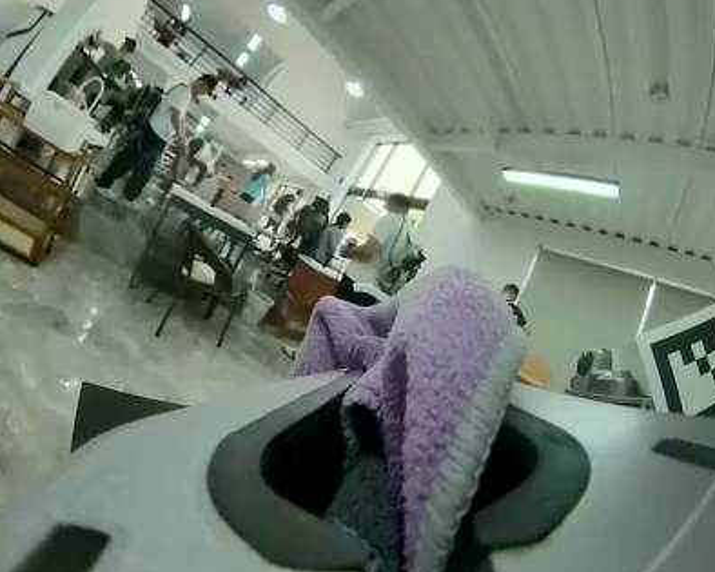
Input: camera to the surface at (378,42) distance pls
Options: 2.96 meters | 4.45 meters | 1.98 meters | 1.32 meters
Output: 1.98 meters
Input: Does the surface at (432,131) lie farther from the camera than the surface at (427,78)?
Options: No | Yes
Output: Yes
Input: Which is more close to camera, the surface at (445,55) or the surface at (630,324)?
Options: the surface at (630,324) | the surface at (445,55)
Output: the surface at (445,55)
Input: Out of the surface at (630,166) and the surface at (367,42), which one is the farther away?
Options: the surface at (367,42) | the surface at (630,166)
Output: the surface at (367,42)
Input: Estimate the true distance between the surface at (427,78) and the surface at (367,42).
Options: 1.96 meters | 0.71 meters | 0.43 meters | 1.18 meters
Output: 0.71 meters
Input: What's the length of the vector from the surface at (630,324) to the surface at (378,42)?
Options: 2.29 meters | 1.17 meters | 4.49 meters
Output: 4.49 meters
